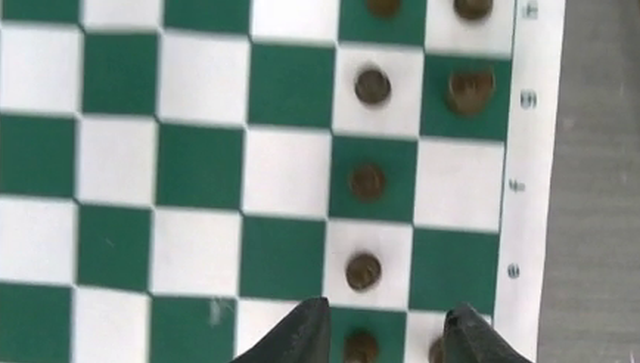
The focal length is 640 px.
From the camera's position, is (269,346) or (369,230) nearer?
(269,346)

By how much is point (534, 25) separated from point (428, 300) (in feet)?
0.408

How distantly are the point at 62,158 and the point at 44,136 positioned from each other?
0.012 meters

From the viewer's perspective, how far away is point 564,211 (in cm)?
26.3

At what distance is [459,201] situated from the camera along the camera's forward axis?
268 millimetres

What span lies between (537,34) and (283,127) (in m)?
0.114

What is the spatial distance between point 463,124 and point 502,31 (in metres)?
0.042

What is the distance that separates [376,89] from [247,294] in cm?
10.4

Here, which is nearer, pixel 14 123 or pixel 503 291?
pixel 503 291

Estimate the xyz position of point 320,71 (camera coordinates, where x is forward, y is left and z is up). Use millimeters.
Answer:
(277, -1, 46)

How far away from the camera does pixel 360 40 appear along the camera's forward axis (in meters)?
0.275

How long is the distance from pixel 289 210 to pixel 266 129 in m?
0.036

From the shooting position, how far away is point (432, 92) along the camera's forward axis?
27.1 centimetres

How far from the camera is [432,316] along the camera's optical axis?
0.268 m

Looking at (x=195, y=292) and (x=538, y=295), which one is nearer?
(x=538, y=295)

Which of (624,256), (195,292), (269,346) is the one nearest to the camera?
(269,346)

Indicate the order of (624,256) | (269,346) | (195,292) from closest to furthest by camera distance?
(269,346), (624,256), (195,292)

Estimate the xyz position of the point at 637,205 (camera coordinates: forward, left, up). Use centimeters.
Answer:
(25.8, -13.6, -1.0)

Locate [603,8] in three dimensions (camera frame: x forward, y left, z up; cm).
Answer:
(26.3, -12.0, 7.3)

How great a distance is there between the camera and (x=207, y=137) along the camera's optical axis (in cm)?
28.3

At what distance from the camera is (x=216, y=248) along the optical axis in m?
0.282

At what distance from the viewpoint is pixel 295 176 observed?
0.911 ft

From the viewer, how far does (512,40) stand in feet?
0.875
